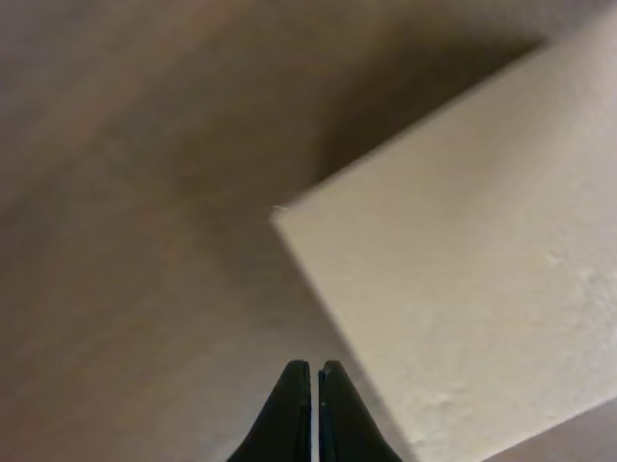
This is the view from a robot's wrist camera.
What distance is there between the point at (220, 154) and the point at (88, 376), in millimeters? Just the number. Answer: 200
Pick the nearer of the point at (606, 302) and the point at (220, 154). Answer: point at (606, 302)
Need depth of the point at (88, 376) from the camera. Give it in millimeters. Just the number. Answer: 322
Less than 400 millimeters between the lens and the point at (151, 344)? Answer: yes
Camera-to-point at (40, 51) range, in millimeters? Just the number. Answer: 308
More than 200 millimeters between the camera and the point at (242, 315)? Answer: yes
